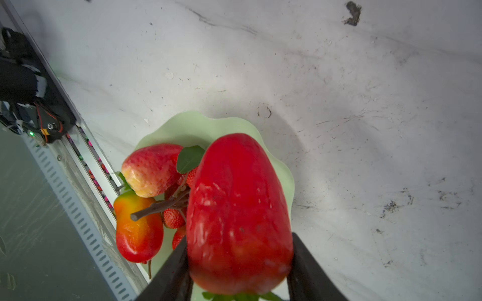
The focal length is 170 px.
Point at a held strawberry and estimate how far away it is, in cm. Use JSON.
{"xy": [238, 213], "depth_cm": 7.3}
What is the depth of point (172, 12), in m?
0.272
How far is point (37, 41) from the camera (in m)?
0.317
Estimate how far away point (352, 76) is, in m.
0.234
